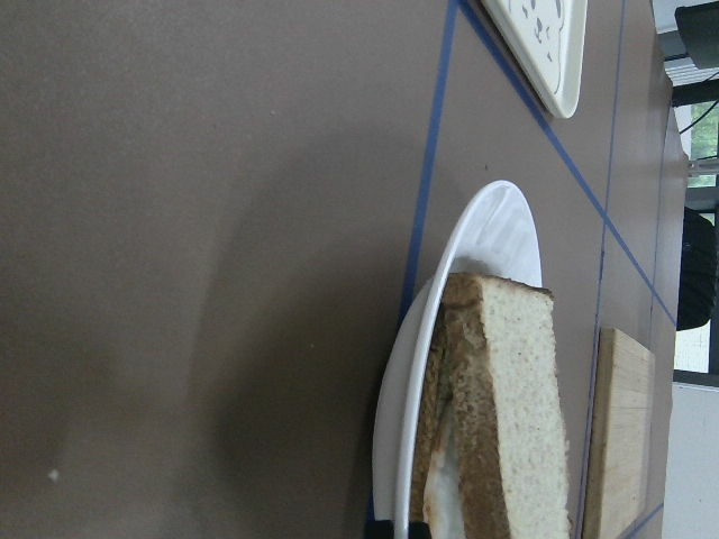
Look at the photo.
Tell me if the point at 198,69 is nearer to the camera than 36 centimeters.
Yes.
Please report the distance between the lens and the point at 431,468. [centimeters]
About 19.6 centimeters.
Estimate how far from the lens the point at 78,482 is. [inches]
About 5.2 inches.
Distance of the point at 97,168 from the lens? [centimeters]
About 13.2 centimeters.
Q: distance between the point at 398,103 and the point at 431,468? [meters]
About 0.158 meters.
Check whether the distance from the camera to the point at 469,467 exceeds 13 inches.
No.
